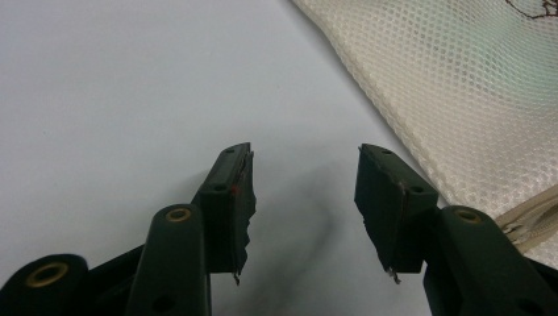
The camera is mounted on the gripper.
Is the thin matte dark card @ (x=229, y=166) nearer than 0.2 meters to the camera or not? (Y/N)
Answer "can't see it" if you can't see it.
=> can't see it
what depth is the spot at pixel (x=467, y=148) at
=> 0.140 meters
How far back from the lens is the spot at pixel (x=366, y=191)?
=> 0.093 meters
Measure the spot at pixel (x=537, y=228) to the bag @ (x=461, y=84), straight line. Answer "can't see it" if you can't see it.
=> 0.080 meters
